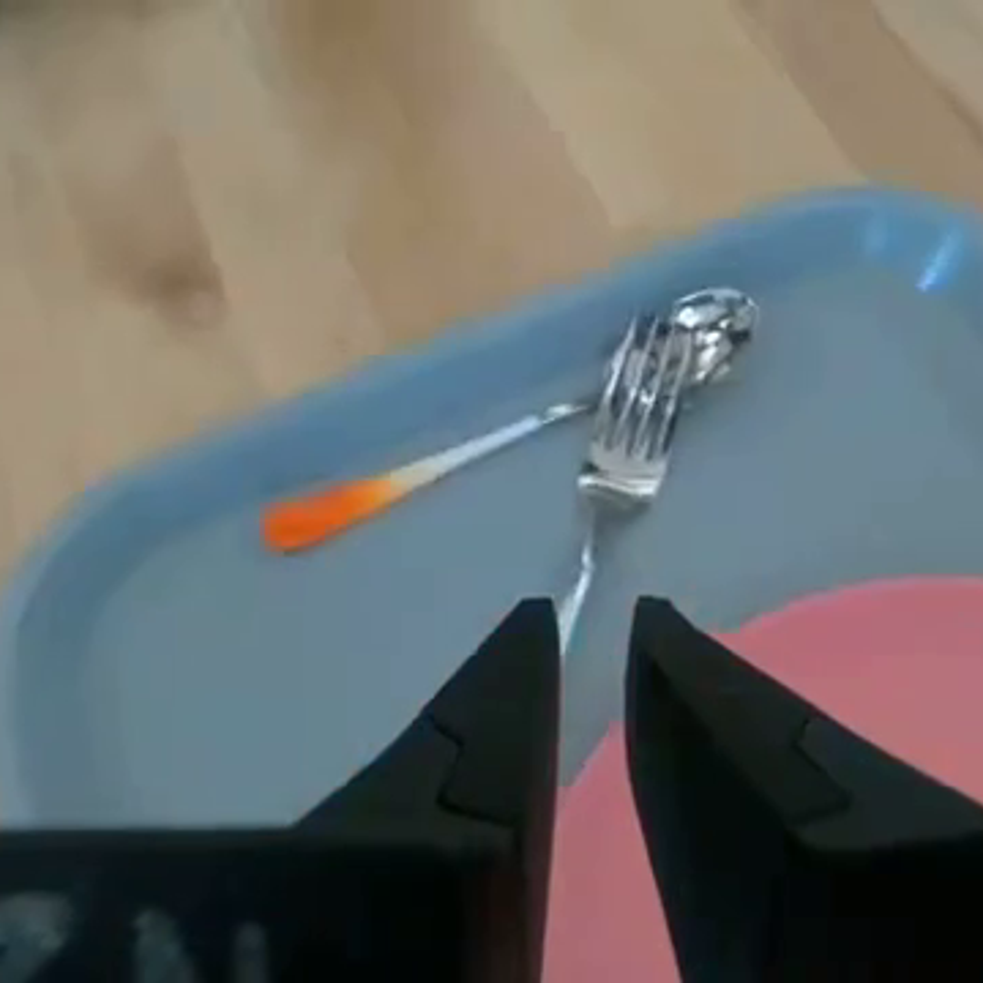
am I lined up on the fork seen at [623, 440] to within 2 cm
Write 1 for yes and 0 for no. 0
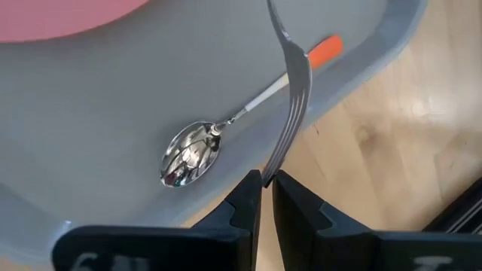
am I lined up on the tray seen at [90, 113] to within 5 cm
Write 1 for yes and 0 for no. 0
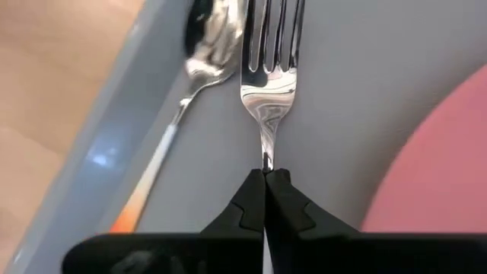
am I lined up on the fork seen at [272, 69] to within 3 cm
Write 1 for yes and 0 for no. 0
